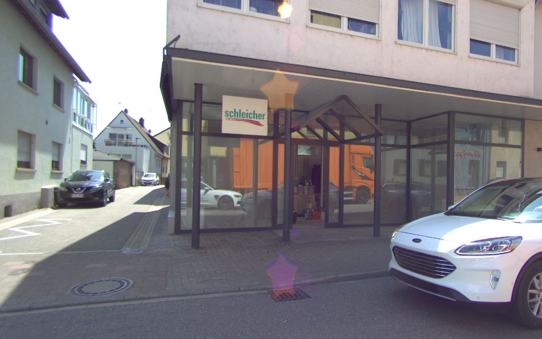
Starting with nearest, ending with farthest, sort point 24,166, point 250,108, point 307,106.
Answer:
point 250,108
point 307,106
point 24,166

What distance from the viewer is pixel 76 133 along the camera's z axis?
66.9 ft

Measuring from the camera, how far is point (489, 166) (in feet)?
30.2

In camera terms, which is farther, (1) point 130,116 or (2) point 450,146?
(1) point 130,116

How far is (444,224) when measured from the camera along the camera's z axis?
14.2 ft

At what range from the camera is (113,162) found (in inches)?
1243

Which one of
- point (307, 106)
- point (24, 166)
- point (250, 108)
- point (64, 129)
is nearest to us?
point (250, 108)

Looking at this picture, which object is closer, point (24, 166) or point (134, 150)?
point (24, 166)

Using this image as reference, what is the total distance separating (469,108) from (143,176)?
38.1 metres

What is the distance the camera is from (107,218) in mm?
11028

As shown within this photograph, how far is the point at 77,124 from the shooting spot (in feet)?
67.1

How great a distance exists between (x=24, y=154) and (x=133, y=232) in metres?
7.65

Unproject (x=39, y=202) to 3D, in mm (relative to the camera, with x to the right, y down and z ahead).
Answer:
(-9438, 1316, 14509)

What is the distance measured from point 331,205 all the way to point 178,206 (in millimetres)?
4270

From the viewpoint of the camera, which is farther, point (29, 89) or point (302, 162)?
point (302, 162)

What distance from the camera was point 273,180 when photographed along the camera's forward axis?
922 centimetres

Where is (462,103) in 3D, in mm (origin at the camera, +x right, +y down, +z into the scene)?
(4867, -1617, 8261)

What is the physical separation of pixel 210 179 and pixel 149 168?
137ft

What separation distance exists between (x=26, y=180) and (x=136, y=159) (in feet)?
102

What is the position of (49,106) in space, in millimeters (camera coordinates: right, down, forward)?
(-9706, -2648, 15597)

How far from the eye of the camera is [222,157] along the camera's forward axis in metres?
8.87

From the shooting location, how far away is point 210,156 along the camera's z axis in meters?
8.87

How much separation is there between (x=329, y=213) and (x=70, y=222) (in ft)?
24.4
